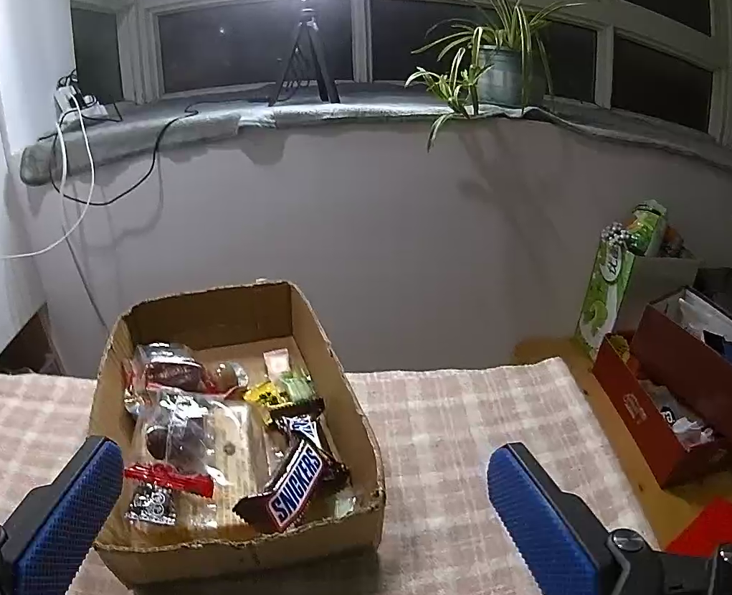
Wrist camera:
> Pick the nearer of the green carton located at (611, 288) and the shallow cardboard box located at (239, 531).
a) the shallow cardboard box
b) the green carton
a) the shallow cardboard box
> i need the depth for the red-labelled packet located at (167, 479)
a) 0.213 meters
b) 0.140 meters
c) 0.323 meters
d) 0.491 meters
a) 0.213 meters
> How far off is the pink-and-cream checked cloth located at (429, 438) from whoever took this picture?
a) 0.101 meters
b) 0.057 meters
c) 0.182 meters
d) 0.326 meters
d) 0.326 meters
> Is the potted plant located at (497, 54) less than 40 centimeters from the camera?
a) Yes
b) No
b) No
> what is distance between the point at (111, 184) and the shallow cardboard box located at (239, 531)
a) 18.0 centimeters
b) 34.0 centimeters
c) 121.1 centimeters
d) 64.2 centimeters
d) 64.2 centimeters
